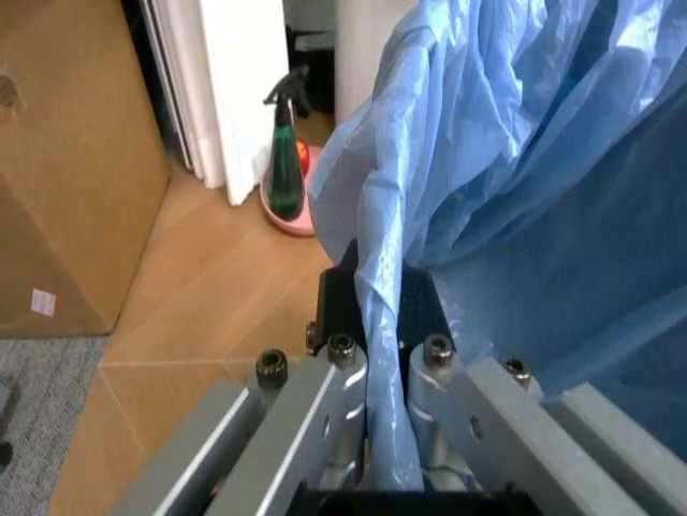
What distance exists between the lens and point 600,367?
0.21 m

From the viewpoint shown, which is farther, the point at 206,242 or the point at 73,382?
the point at 206,242

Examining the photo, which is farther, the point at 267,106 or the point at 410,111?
the point at 267,106

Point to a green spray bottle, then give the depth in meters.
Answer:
(284, 160), 0.673 meters

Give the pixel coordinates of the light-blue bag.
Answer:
[515,160]

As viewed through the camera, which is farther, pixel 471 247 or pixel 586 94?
pixel 471 247

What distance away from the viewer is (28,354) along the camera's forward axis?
0.56 m

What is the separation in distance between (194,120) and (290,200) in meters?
0.23

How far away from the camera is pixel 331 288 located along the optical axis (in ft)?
0.39

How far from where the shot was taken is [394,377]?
93mm

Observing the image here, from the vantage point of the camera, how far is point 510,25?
5.49 inches

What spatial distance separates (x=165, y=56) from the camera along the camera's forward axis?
64.8cm

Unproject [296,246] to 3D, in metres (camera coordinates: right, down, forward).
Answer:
(-0.092, -0.019, 0.711)

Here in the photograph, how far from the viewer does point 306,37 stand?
103.5 cm

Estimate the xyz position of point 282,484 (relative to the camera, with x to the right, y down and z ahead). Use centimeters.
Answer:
(-1.1, 3.0, 6.2)

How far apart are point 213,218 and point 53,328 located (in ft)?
1.00

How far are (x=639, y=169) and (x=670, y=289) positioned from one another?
0.05 m

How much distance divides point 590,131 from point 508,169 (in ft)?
0.14

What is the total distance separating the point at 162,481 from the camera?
6.3cm
